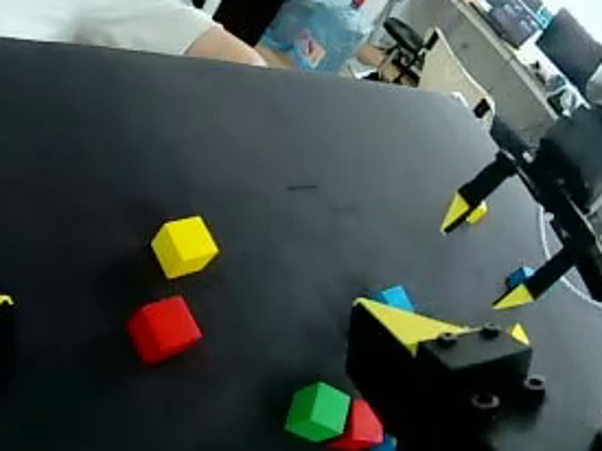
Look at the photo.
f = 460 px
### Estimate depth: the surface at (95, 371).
approx. 24.8 centimetres

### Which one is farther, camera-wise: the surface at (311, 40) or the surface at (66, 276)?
the surface at (311, 40)

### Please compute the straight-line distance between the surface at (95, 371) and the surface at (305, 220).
approx. 24.3 centimetres

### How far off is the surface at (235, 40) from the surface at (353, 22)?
approx. 128.8 centimetres

